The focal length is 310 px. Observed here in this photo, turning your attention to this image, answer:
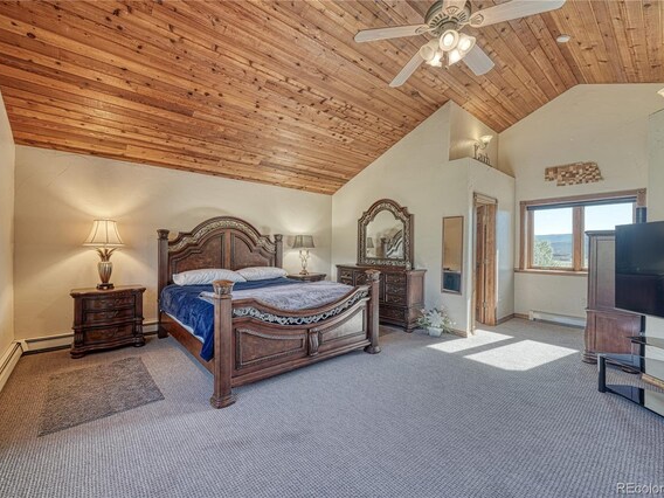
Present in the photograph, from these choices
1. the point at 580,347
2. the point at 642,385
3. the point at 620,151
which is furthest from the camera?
the point at 620,151

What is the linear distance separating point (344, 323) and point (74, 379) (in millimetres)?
2676

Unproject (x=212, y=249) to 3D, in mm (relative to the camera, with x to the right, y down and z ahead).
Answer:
(-1877, 7, 4704)

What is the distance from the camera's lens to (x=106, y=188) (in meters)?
3.89

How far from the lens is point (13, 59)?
8.23 ft

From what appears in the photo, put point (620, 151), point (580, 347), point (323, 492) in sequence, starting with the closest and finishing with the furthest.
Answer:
point (323, 492), point (580, 347), point (620, 151)

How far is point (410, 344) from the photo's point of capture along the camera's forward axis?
13.4 ft

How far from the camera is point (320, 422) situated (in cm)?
222

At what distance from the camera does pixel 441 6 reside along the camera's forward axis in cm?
204

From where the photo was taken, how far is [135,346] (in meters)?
3.68

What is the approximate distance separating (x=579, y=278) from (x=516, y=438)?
13.5 feet

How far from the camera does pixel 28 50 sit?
248 centimetres

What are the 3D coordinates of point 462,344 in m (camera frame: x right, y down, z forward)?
(1.70, 1.25, 4.13)

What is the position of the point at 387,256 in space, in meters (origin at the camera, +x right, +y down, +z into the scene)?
(0.96, 0.13, 5.44)

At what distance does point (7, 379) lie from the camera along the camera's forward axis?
2697mm

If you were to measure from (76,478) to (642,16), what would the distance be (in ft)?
19.7

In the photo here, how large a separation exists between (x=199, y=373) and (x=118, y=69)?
3.05 m

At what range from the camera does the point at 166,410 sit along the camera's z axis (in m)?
2.32

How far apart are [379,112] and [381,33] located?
236cm

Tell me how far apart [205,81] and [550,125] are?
18.2 ft

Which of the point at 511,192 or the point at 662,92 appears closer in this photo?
the point at 662,92

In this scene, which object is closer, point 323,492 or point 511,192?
point 323,492

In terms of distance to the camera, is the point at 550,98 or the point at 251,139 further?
the point at 550,98
